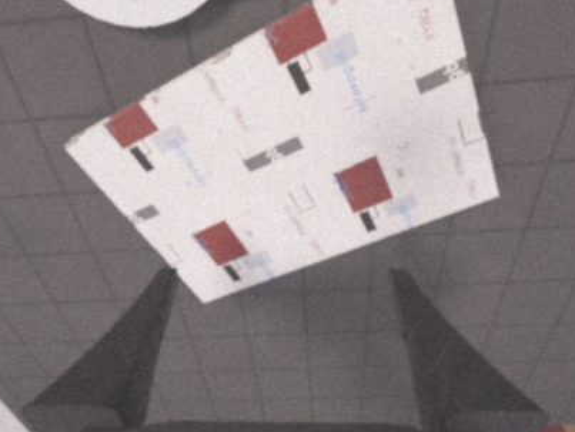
Question: Is the camera closer to the book at (304, 134) than to the spot at pixel (303, 26)? Return a boolean.
Answer: false

Question: camera to the spot at pixel (462, 127) distance pls
(in cm)
Answer: 22.2cm

Question: Distance of the spot at pixel (375, 14) from the lens? (in cm)
Answer: 19.0cm

Question: Where along the depth axis is the spot at pixel (56, 258), counting from the camera? (in cm)
Answer: 28.9cm

Question: Compare the depth of the spot at pixel (217, 391) and the spot at pixel (545, 183). Which is farther?
Answer: the spot at pixel (217, 391)

Question: Can you tell how far the spot at pixel (233, 255) is from the camera? (in cm)
Answer: 27.4cm

